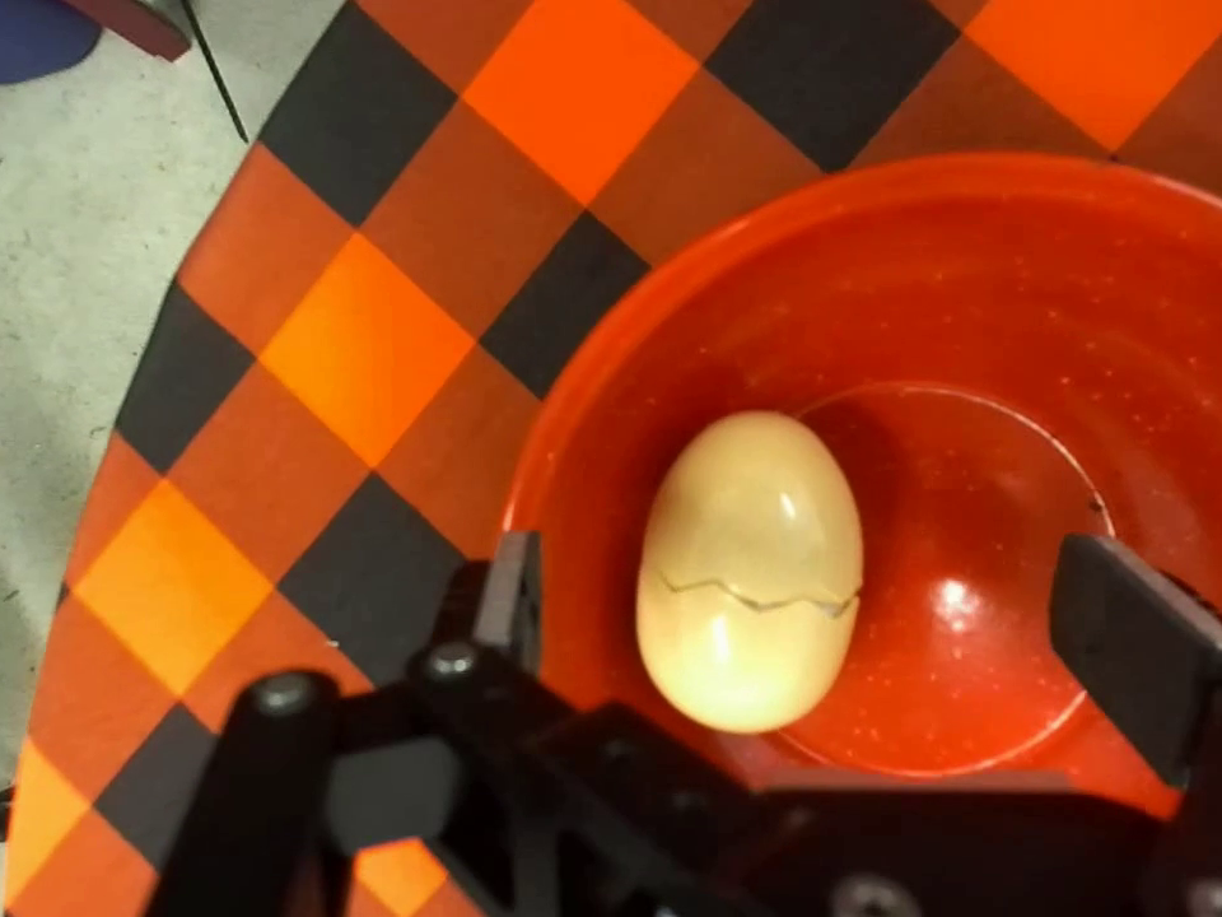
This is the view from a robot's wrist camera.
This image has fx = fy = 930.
Prompt: Which side of the image, right or left, is farther from the orange bowl @ (1071, 358)?
Response: left

Prompt: Should the camera pan left to bring the orange bowl @ (1071, 358) to the centre of the shot?
Response: no

